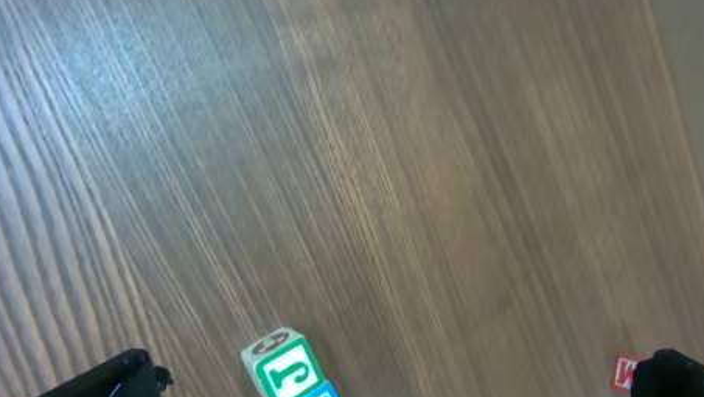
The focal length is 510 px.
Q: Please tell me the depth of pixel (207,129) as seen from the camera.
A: It's roughly 28.4 cm from the lens.
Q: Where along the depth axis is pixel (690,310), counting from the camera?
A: Roughly 46.2 cm from the viewpoint.
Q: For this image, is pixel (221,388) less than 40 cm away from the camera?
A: Yep
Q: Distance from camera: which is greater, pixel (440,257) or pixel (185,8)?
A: Pixel (440,257) is farther.
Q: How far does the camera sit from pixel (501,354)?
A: About 36.0 cm.
